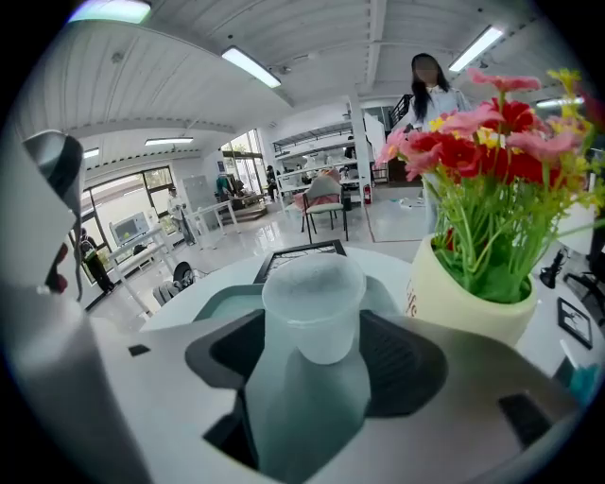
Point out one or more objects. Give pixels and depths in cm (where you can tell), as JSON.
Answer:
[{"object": "tray", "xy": [218, 305], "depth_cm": 19.0}, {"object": "cup", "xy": [313, 303]}]

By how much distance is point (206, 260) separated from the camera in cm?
208.1

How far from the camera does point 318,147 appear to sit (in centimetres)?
277.1

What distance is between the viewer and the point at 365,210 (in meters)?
2.789

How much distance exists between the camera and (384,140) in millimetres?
4060

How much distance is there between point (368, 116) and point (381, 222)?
20.908 feet

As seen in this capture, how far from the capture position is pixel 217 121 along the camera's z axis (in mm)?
2711

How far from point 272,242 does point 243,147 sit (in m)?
5.391

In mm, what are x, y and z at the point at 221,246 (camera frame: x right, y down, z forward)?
(-1696, 105, 2556)

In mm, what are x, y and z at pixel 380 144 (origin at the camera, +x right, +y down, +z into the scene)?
(2712, -3615, 4371)

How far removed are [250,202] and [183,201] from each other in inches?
92.56

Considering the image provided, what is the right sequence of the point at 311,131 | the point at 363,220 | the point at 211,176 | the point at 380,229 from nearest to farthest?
1. the point at 380,229
2. the point at 363,220
3. the point at 311,131
4. the point at 211,176

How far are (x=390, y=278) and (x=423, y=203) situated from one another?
11.338 ft

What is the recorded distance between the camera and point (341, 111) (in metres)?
5.945

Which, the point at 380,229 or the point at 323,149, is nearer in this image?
the point at 380,229

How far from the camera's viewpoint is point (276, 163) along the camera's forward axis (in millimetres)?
3202

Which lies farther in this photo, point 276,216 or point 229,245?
point 276,216

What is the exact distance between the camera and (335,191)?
1.790 m
